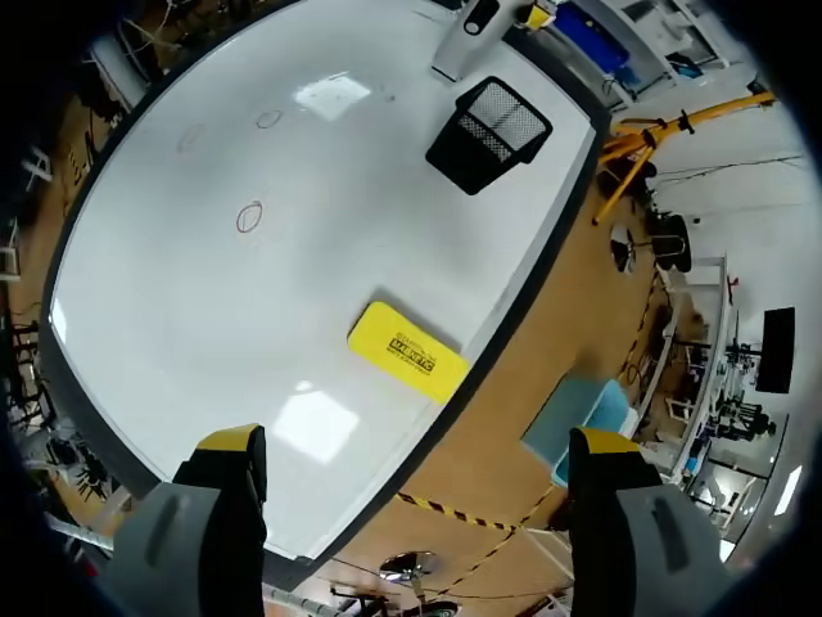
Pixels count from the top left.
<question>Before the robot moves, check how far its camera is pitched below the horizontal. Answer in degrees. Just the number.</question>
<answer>76</answer>
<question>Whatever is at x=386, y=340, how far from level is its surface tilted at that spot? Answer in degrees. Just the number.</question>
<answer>3</answer>
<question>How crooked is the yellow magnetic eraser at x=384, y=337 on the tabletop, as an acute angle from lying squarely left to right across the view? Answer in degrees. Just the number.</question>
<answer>35</answer>
